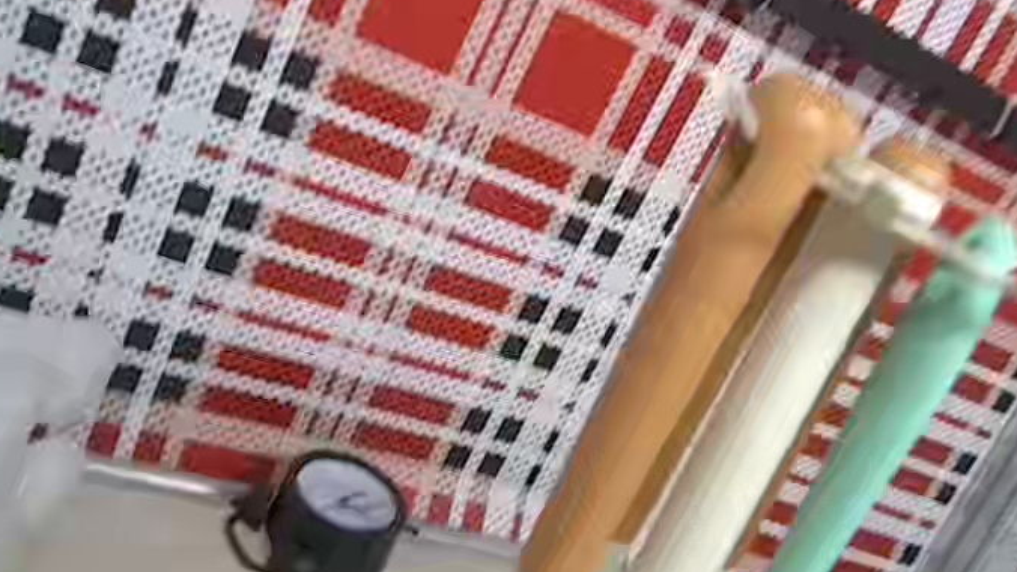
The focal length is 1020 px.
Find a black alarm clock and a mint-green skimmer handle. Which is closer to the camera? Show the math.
Black alarm clock: pixel (331, 515), depth ≈ 66.9 cm
Mint-green skimmer handle: pixel (852, 489), depth ≈ 25.5 cm
Depths: 25.5 < 66.9
Answer: mint-green skimmer handle
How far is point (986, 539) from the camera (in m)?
0.976
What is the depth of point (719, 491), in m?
0.236
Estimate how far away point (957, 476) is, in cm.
97.4
